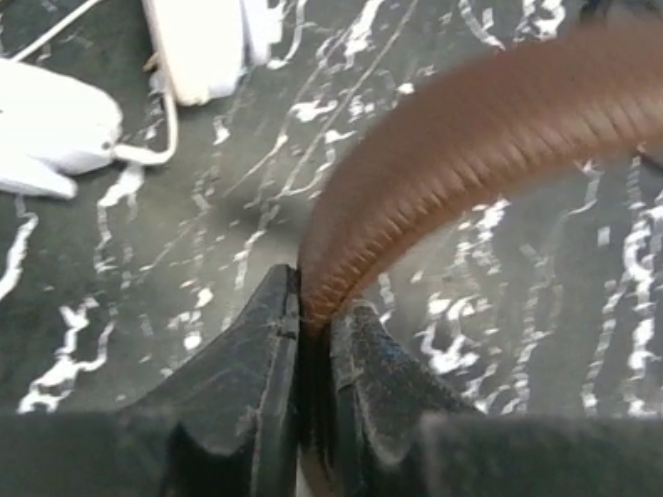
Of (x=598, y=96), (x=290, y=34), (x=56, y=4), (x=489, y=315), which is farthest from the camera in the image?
(x=489, y=315)

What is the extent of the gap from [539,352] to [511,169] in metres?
0.330

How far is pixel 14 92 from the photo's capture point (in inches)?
10.72

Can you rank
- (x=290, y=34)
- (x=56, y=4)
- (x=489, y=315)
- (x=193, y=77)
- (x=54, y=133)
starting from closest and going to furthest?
(x=54, y=133), (x=193, y=77), (x=56, y=4), (x=290, y=34), (x=489, y=315)

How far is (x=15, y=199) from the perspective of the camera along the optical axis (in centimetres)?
34.3

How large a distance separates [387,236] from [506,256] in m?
0.310

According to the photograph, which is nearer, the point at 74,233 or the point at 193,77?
the point at 193,77

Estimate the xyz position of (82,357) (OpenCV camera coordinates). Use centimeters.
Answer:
(-12.0, 5.2, 35.1)

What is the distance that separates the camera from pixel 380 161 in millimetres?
109

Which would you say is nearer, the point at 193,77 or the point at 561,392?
the point at 193,77

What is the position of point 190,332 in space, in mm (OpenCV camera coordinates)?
(-70, 41, 363)

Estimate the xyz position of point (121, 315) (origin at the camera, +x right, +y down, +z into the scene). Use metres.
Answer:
(-0.102, 0.032, 0.355)

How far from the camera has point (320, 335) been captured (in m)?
0.116

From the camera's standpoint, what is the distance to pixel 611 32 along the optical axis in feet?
0.337

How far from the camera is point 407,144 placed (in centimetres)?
10.6

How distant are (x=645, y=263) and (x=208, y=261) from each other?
25.2 centimetres

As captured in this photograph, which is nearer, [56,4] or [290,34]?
[56,4]

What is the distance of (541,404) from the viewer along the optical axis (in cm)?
40.8

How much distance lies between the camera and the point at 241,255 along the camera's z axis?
36.9 centimetres

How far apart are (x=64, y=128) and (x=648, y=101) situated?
24.2 cm

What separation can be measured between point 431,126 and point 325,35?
0.291 meters

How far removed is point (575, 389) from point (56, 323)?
280 mm

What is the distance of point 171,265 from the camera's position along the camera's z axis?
0.361m
